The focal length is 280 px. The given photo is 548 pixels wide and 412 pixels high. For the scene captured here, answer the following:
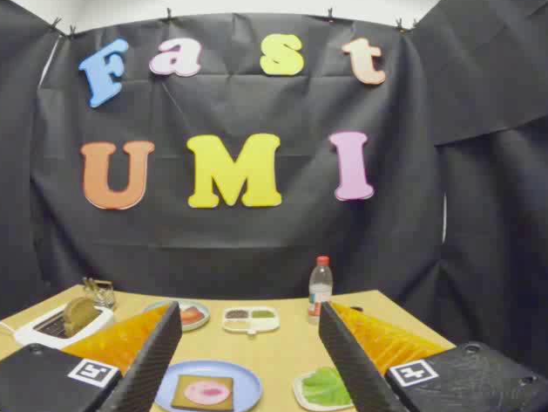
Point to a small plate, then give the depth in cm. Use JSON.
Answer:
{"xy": [192, 315], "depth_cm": 71.2}

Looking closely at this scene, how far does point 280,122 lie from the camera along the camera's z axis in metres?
1.03

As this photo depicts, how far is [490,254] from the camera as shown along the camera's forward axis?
0.75 metres

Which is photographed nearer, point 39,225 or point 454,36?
point 454,36

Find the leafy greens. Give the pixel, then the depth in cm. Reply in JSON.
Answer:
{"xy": [323, 387], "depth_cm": 40.0}

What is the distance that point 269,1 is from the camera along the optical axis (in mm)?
1000

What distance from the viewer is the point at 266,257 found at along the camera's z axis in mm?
1043

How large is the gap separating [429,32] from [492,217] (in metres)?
0.95

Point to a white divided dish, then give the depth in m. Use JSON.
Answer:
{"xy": [251, 319], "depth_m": 0.720}

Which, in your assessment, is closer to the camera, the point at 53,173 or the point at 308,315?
the point at 308,315

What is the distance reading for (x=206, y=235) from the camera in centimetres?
101.8

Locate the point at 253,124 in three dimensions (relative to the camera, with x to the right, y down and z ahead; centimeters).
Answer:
(-7.4, -35.1, 101.6)

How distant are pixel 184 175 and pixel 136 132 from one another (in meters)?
0.28

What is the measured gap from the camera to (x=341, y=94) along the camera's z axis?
40.92 inches

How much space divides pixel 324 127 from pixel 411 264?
2.430 ft

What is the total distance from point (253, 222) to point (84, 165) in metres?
0.73

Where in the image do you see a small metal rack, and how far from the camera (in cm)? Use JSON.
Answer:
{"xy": [99, 291], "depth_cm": 71.7}

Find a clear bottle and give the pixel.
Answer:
(319, 287)

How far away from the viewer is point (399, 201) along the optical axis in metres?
1.06

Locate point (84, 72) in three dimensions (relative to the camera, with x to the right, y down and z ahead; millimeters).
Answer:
(-853, -666, 903)

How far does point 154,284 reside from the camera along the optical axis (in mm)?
983
